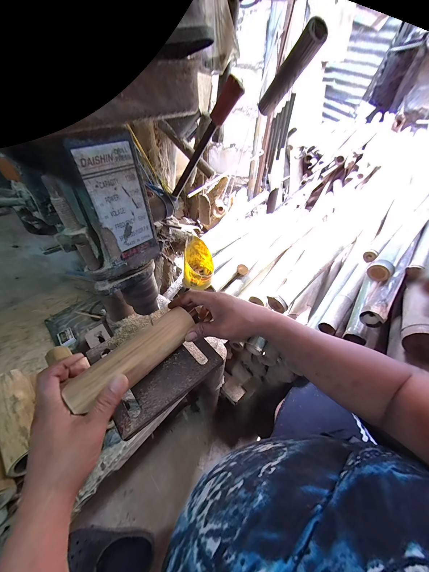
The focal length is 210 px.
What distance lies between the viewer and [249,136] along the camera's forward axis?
1.642 m

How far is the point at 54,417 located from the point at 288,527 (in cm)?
27.1

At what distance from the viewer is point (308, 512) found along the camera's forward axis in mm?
227

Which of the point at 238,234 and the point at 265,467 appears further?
the point at 238,234

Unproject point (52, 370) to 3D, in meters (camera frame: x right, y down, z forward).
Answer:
(-0.187, 0.097, 0.246)

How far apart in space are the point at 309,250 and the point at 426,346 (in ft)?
2.229

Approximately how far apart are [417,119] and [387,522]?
2705mm

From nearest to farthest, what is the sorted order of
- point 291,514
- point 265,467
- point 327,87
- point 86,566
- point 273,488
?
point 291,514 → point 273,488 → point 265,467 → point 86,566 → point 327,87

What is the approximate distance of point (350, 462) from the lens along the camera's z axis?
0.251 m

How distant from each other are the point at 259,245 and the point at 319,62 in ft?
6.602

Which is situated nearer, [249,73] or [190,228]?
[190,228]

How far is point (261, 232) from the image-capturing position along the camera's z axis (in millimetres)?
1419

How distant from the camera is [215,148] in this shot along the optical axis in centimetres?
182.8

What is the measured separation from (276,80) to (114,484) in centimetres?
127.1

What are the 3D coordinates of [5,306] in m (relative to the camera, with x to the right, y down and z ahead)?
(-0.738, 0.074, 0.752)

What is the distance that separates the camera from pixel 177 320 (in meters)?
0.321

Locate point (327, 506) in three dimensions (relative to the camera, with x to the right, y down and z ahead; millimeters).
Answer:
(118, 232, 223)

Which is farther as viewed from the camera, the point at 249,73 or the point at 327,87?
the point at 327,87

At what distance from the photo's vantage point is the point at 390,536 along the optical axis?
0.571ft

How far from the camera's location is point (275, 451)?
1.025 ft

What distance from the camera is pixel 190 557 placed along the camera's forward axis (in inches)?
9.72

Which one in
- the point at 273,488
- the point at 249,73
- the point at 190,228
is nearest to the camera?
the point at 273,488

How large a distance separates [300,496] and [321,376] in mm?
146
